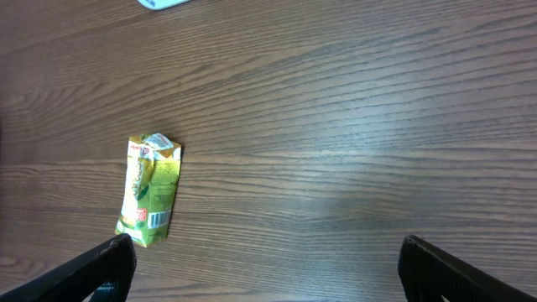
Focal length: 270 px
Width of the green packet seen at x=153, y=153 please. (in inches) 2.4 inches
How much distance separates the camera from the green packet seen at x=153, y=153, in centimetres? 33.4 centimetres
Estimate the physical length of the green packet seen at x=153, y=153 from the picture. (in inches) 5.4 inches
